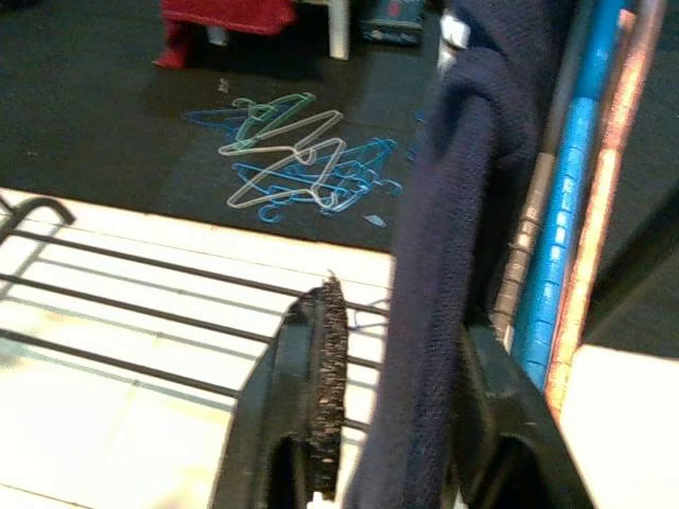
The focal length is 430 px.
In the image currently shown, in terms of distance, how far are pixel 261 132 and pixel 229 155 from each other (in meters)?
0.118

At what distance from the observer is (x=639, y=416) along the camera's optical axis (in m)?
0.780

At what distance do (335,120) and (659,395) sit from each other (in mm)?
967

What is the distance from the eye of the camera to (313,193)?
1.067 m

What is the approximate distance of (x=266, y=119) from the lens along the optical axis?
4.033 feet

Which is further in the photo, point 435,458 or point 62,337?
point 62,337

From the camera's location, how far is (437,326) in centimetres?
8.2

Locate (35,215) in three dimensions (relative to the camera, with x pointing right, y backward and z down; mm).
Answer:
(-737, -1050, -87)

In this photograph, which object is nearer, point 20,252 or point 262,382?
point 262,382

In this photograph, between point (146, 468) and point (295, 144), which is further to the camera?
point (295, 144)

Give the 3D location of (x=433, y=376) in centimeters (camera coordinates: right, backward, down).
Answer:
(1.7, -8.0, 2.3)

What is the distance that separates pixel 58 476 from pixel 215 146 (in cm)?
80.2

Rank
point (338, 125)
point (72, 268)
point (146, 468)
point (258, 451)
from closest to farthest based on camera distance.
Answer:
point (258, 451) < point (146, 468) < point (72, 268) < point (338, 125)

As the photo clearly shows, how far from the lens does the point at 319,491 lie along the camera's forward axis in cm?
7.9

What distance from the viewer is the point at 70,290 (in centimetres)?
88.2

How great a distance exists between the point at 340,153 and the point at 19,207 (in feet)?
2.383

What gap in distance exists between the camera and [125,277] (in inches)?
37.10

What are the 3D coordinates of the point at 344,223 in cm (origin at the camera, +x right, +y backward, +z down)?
(1.0, -101.2, -6.5)

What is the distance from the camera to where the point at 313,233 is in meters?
0.998

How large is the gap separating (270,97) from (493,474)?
1.335 metres

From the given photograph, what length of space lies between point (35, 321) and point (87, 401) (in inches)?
8.82

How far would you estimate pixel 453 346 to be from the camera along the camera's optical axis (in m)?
0.077

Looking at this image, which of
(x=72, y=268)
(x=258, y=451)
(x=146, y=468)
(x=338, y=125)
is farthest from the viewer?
(x=338, y=125)
